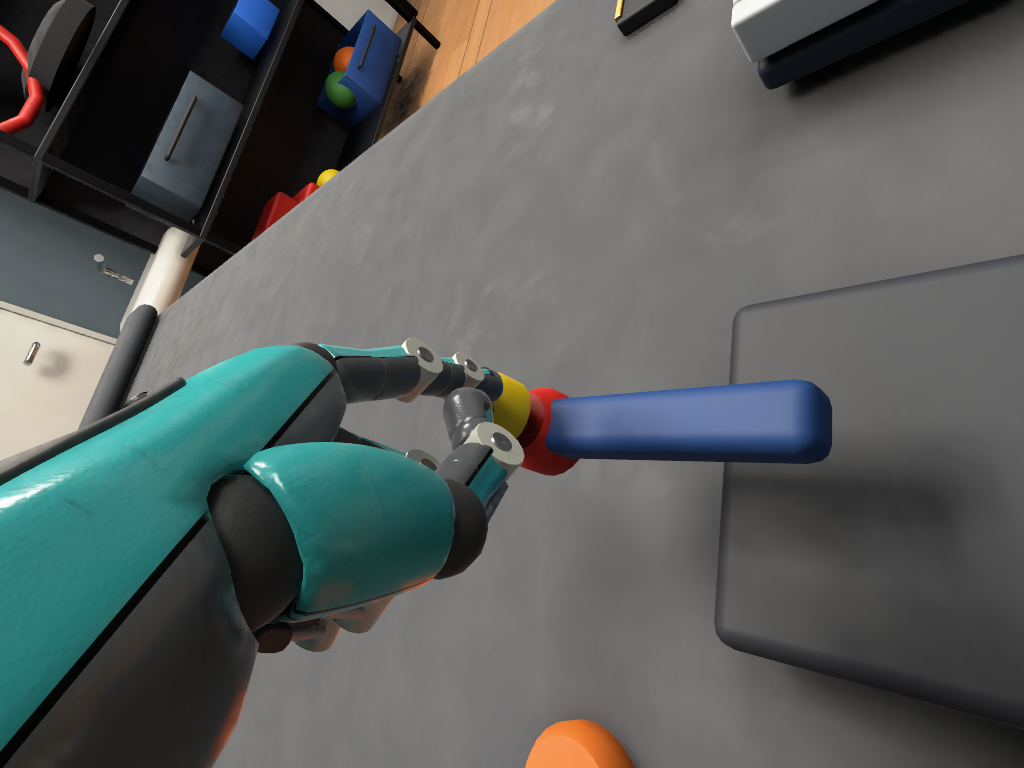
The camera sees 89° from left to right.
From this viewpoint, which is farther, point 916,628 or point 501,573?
point 501,573

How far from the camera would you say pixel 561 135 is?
1.143 feet

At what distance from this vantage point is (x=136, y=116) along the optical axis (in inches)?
91.85

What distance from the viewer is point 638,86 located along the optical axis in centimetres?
30.9

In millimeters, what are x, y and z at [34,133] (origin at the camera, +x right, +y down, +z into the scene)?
(-1918, -1006, 2082)

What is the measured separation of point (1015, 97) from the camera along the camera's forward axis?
0.559ft

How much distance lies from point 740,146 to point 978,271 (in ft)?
0.446

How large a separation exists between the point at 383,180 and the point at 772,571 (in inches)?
21.12

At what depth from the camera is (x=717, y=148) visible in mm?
251

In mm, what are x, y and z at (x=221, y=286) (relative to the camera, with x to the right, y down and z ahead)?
(-541, -181, 964)

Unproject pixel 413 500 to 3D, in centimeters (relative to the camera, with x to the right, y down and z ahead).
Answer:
(-1.2, 1.5, 6.5)

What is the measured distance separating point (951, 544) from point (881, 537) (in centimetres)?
1.3

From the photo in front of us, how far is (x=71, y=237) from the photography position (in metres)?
2.474

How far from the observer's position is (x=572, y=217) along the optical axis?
31.0 centimetres

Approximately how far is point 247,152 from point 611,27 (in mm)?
2878

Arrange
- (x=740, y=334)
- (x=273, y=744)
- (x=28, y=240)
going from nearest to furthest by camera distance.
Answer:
1. (x=740, y=334)
2. (x=273, y=744)
3. (x=28, y=240)

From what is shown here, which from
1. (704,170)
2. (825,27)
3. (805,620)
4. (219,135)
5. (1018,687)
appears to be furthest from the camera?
(219,135)

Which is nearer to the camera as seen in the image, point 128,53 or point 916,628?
point 916,628

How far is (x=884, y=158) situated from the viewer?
7.62 inches

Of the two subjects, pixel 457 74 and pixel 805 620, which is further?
pixel 457 74

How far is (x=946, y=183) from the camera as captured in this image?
176 millimetres

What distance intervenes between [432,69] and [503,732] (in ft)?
11.425

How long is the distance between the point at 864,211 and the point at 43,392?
10.019 feet
